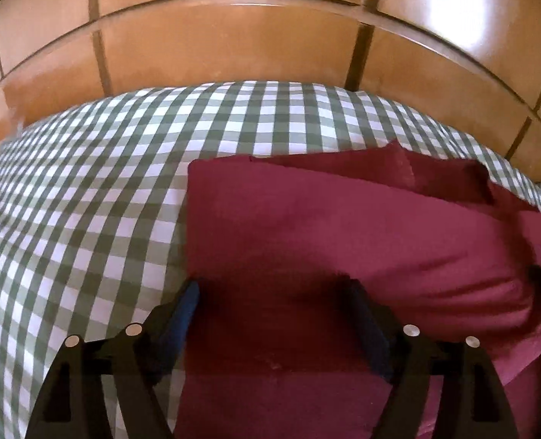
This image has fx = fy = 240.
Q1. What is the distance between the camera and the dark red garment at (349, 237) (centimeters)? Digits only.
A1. 11.6

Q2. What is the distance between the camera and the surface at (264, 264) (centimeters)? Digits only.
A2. 11.1

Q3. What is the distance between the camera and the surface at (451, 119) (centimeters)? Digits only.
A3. 27.4

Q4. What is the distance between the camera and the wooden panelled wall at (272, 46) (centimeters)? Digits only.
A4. 24.3

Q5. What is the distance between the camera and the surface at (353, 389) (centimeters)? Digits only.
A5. 8.3

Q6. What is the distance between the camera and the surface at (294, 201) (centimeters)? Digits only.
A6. 12.2

